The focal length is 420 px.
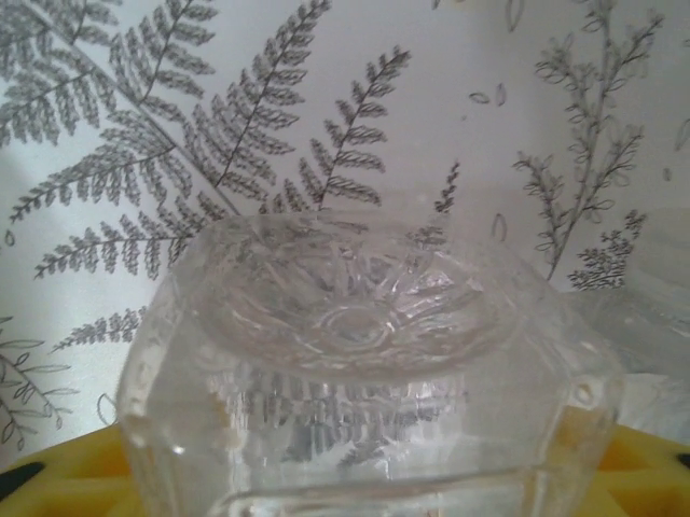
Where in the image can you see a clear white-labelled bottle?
(356, 366)

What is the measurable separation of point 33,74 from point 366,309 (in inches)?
3.40

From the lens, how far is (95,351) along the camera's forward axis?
3.86 inches

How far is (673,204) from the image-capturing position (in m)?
0.122

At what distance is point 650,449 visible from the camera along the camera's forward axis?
0.065 m

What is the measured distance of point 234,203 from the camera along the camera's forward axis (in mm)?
94

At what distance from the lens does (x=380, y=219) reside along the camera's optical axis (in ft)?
0.339

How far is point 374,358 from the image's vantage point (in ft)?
0.364

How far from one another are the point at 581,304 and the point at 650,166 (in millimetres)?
43

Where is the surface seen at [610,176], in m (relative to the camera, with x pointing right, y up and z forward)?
(0.072, 0.023, 0.114)

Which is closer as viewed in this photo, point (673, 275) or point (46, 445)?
point (46, 445)

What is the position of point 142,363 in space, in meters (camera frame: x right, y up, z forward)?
(-0.049, -0.025, 0.100)

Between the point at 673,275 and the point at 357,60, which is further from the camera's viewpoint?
the point at 673,275

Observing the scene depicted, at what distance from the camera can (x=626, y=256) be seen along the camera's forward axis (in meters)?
0.125

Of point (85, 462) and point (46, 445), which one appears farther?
point (46, 445)

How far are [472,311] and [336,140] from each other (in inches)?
2.39

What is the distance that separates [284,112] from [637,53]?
9.0 cm

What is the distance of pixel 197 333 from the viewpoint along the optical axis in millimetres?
104
